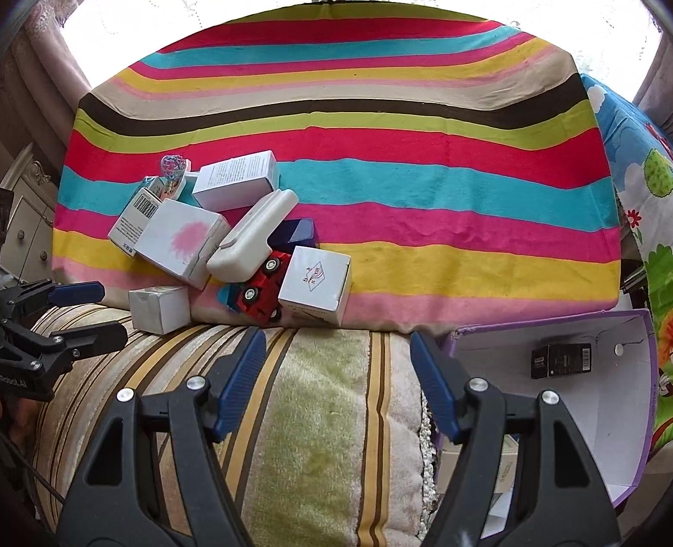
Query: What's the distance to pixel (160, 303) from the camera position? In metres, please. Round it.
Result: 0.17 metres
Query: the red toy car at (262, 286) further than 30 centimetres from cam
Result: no
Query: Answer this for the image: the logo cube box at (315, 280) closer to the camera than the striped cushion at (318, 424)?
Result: no
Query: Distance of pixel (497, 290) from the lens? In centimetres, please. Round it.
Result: 19 centimetres
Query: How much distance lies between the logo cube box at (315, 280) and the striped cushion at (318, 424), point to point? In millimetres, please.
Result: 88 millimetres
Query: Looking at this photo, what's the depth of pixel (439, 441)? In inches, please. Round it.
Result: 6 inches
